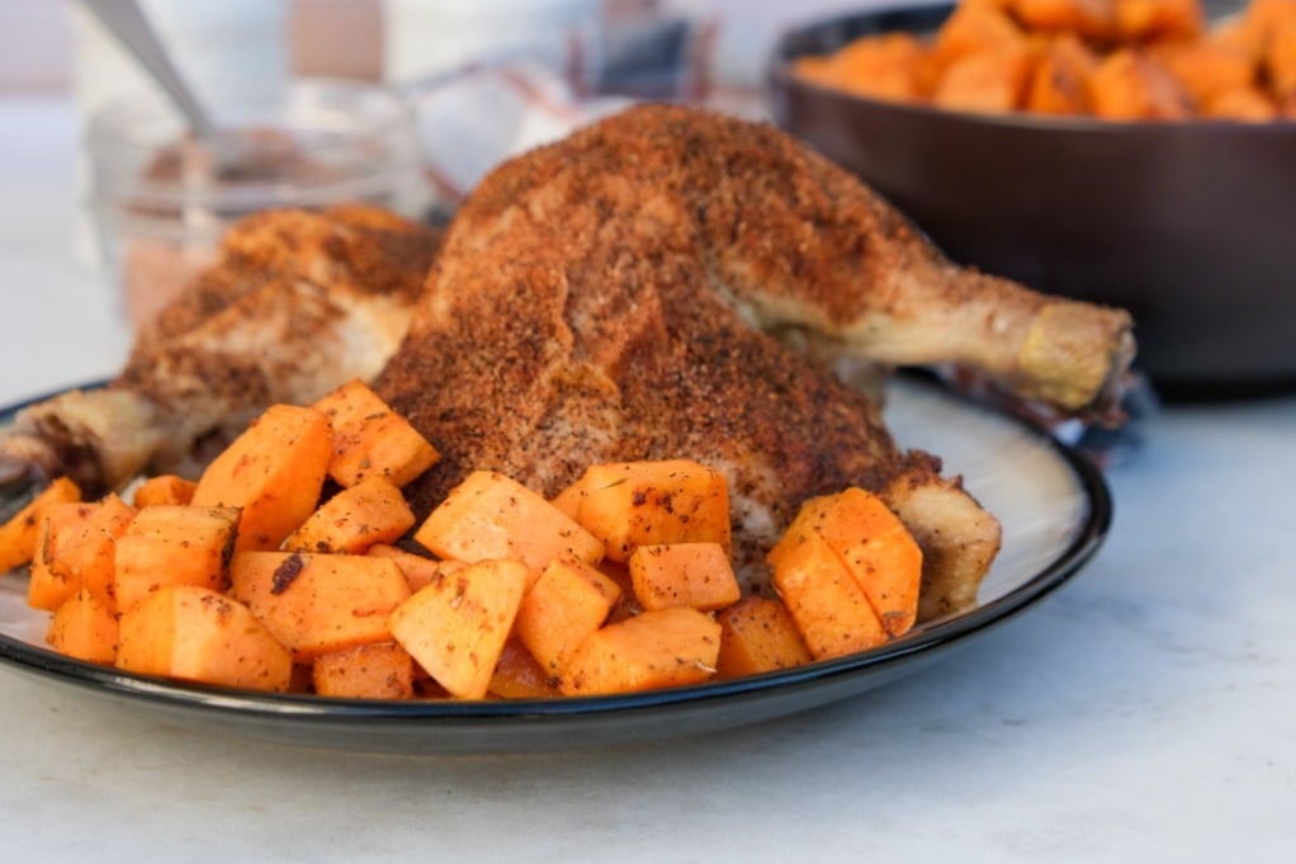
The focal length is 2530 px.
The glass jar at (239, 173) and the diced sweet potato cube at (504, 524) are 28.6 cm apart.
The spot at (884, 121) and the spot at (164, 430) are 20.1 cm apart.
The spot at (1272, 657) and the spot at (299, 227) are 23.2 cm apart.
